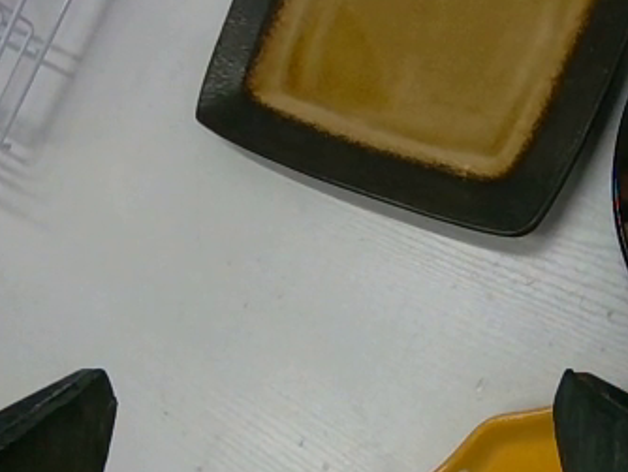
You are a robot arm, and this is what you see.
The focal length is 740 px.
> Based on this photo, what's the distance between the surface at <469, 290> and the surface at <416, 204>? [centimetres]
4.7 cm
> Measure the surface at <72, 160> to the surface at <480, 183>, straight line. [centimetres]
25.5 cm
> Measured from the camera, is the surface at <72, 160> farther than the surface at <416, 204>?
Yep
